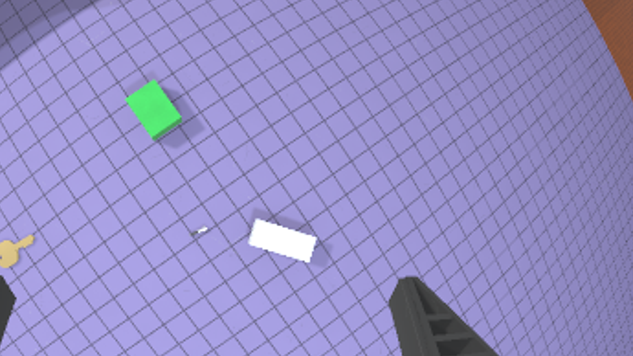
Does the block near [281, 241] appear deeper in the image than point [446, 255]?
no

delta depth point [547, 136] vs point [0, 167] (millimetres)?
Something like 193mm.

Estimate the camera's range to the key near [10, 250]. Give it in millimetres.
Its depth is about 321mm.

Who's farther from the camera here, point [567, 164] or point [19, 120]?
I think point [567, 164].

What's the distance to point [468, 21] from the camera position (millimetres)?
It's 499mm away.

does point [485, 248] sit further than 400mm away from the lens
yes

